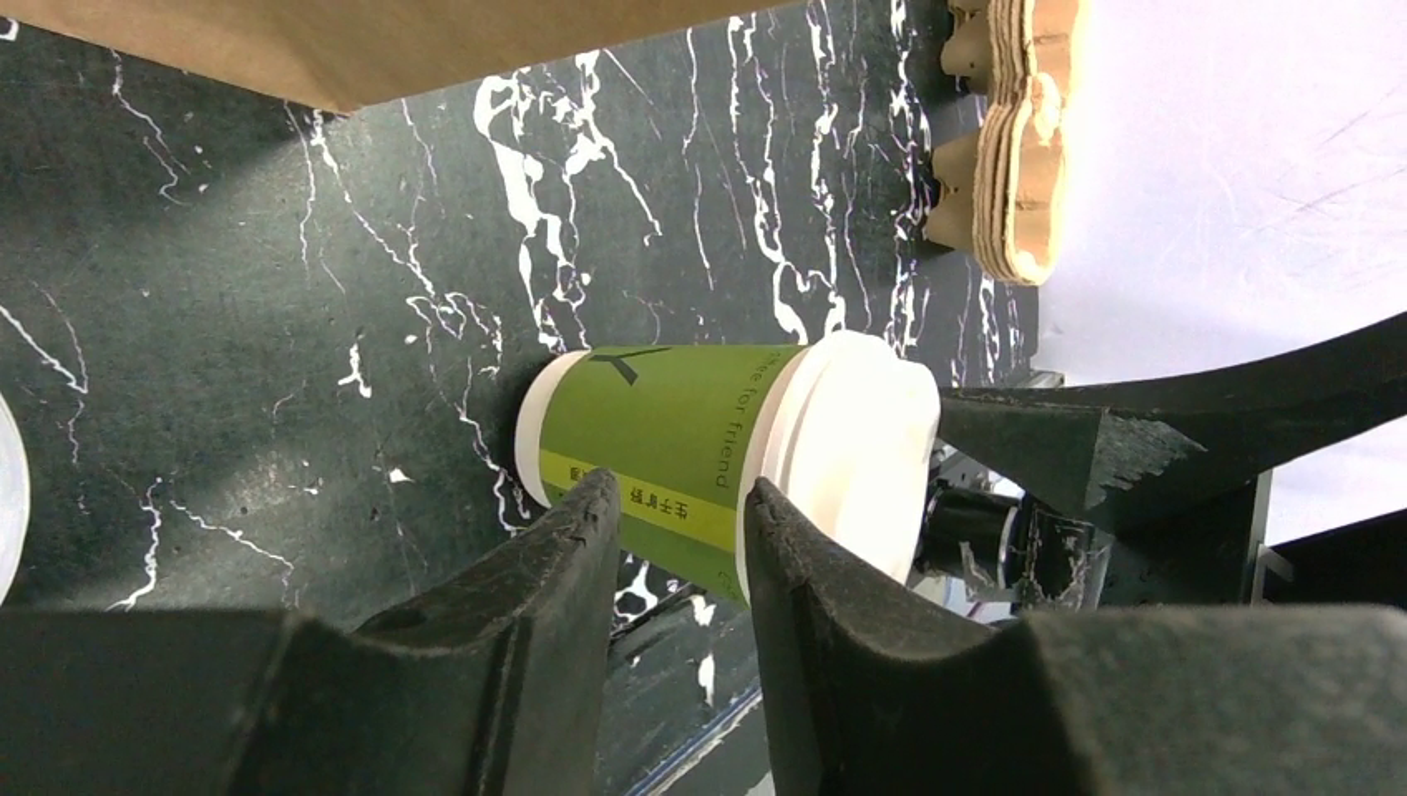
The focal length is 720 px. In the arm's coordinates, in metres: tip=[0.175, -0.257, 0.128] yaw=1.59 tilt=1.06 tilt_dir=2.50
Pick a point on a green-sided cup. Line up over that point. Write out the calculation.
Green-sided cup: at (664, 440)
Where the gripper would land: (411, 431)
Gap right in the image: about 0.034 m
Gap up in the image: about 0.001 m
Image right, in the arm's axes = (cos(yaw), sin(yaw)) = (cos(1.59), sin(1.59)) = (-0.019, 1.000)
Image up, in the arm's axes = (-sin(yaw), cos(yaw)) = (-1.000, -0.019)
Move = gap right * image right + gap up * image up = 0.034 * (-0.019, 1.000) + 0.001 * (-1.000, -0.019) = (-0.002, 0.034) m
Goal = tip + move = (0.175, -0.257) + (-0.002, 0.034) = (0.173, -0.223) m
Distance to move = sqrt((-0.002)^2 + 0.034^2) = 0.034 m
Lined up before moving (within 0.02 m)? 0.034 >= 0.02, so no
